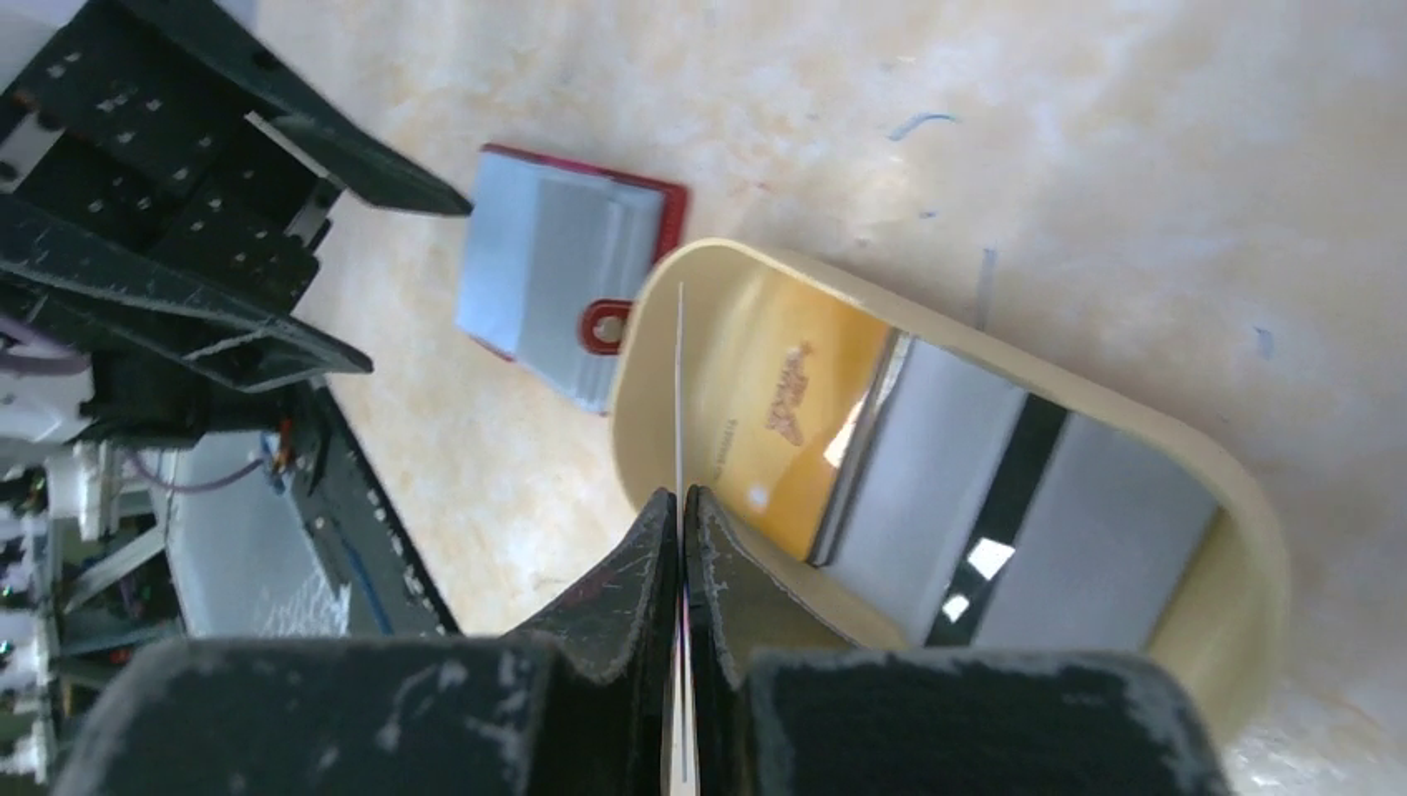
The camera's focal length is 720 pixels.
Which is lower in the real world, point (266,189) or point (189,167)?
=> point (266,189)
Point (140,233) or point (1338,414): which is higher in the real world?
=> point (140,233)
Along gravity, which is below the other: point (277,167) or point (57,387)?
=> point (277,167)
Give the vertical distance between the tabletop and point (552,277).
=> 1.5 centimeters
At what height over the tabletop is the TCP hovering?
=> 9.9 centimeters
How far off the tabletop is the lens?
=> 20.3 centimeters
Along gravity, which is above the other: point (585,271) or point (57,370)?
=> point (57,370)
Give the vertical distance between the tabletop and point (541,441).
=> 0.0 centimeters
